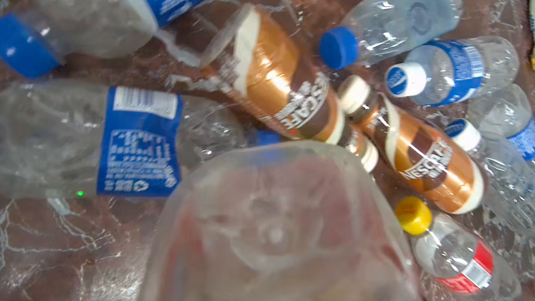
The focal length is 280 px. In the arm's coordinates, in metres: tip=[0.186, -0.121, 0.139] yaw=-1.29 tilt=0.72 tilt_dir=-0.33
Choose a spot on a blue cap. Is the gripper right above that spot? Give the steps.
Blue cap: at (13, 41)
Spot straight below the gripper: (213, 206)
Gap right in the image ~ -0.109 m
Gap up in the image ~ 0.092 m
Image right, in the arm's axes = (cos(yaw), sin(yaw)) = (cos(-1.29), sin(-1.29)) = (0.277, -0.961)
Image up, in the arm's axes = (-sin(yaw), cos(yaw)) = (0.961, 0.277)
Move = gap right * image right + gap up * image up = -0.109 * (0.277, -0.961) + 0.092 * (0.961, 0.277) = (0.058, 0.130) m
Goal = tip + move = (0.186, -0.121) + (0.058, 0.130) = (0.244, 0.009) m
Distance to move = sqrt(0.058**2 + 0.130**2) = 0.142 m
Lined up (within 0.02 m)? 0.142 >= 0.02, so no
